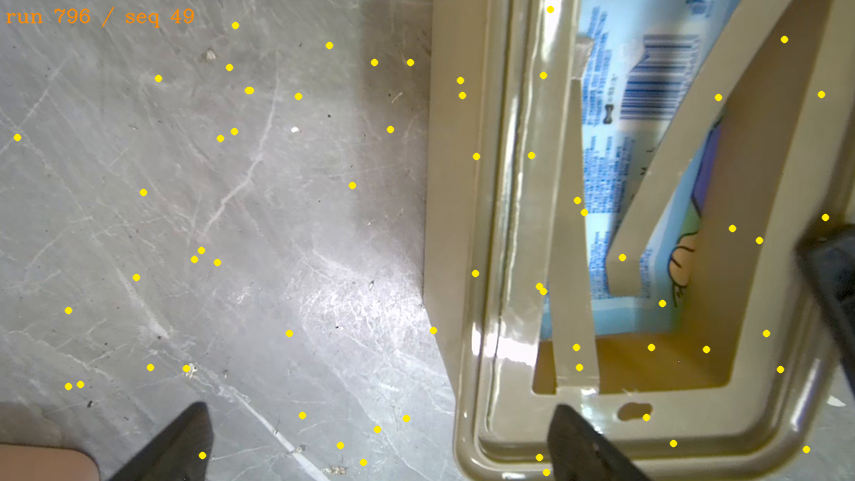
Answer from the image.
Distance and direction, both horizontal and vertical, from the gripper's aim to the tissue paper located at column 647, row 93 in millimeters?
94 millimetres right, 65 millimetres up.
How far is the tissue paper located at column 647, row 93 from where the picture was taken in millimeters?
Approx. 129 millimetres.
